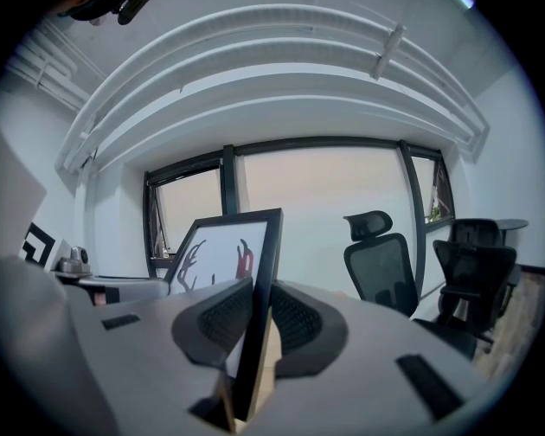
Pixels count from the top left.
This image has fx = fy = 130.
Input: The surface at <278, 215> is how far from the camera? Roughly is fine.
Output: The surface at <278, 215> sits about 6 inches away.
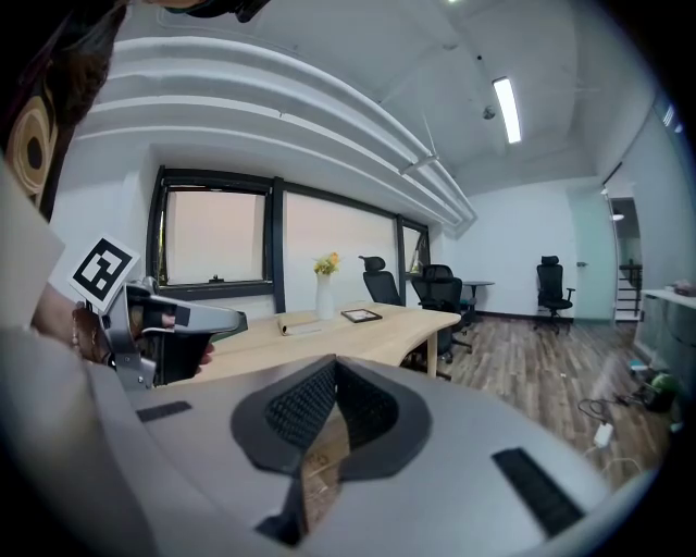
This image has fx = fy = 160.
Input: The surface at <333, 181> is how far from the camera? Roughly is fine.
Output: The surface at <333, 181> sits about 52 inches away.
